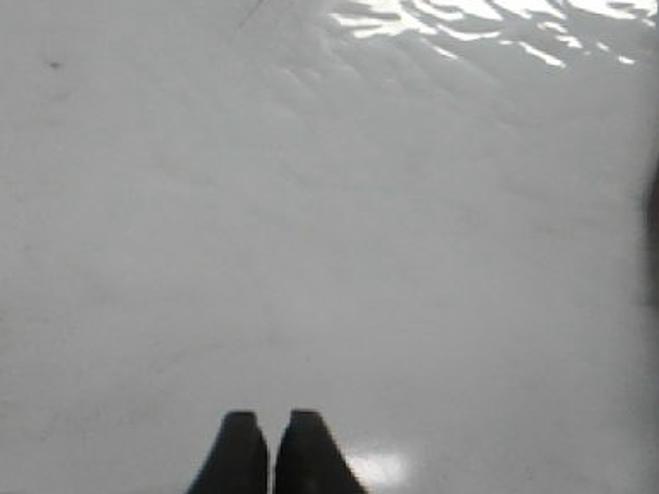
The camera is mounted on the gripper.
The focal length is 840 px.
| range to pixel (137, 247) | 0.200m |
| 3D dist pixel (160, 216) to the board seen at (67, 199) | 0.023m |
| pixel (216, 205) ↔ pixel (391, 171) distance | 0.043m |
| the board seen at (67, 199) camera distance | 0.202m |
